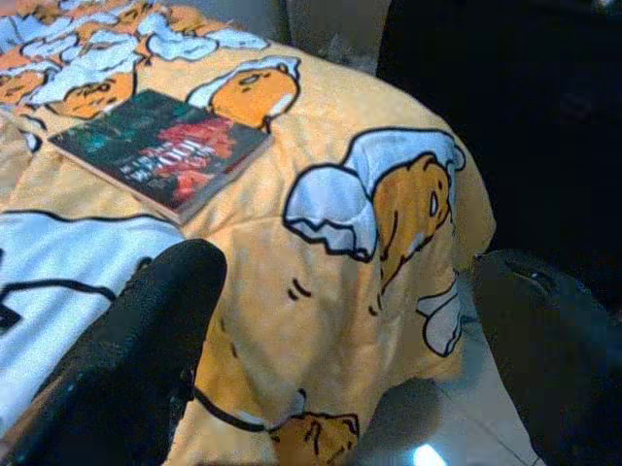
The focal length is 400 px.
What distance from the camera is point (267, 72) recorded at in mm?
563

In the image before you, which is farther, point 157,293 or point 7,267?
point 7,267

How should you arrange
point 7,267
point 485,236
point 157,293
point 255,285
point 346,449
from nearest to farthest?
1. point 157,293
2. point 7,267
3. point 255,285
4. point 346,449
5. point 485,236

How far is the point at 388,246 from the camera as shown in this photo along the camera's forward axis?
0.456m

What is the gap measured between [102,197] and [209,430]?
0.212 metres

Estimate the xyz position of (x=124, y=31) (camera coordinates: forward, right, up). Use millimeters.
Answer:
(766, -369, 390)

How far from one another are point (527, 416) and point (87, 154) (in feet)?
1.431

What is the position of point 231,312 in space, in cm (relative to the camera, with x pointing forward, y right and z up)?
(32.4, -6.8, -6.5)

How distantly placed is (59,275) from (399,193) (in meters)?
0.338

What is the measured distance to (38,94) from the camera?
0.549m

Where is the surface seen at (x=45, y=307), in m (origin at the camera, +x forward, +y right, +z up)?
(0.240, -0.164, -0.046)

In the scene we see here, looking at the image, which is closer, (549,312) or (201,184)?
(549,312)

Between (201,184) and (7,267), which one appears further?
(201,184)

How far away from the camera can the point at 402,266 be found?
47.5cm

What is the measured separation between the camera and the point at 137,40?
71.8cm

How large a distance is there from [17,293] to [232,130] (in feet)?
0.885

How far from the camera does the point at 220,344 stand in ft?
0.993

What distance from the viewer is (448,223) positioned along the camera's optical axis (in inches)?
20.58

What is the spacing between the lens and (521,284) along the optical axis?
8.0 centimetres

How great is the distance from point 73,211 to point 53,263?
66 millimetres

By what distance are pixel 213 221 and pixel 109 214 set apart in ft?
0.272

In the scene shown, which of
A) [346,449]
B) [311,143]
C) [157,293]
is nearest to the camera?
[157,293]

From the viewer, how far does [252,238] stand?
35.5 centimetres
